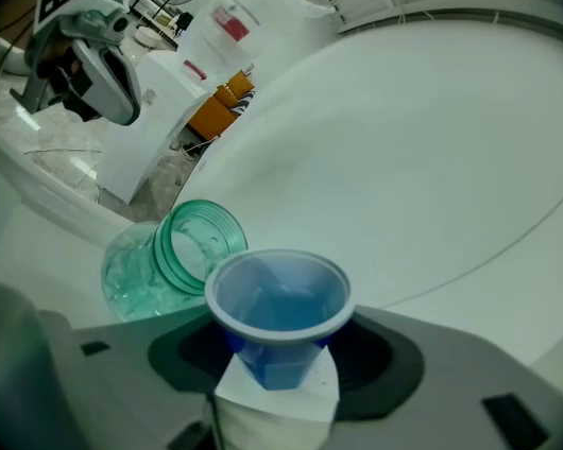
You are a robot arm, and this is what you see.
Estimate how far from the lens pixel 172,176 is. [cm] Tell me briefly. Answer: Pixel 172,176 is at a depth of 118 centimetres.
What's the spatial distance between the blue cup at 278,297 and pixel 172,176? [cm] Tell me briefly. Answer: From the blue cup at 278,297 to pixel 172,176 it is 149 centimetres.
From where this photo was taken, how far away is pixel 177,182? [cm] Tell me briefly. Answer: Measured from the camera, pixel 177,182 is 121 centimetres away.
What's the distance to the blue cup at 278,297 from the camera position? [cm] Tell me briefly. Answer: Relative to the camera, the blue cup at 278,297 sits at a depth of 10 centimetres.
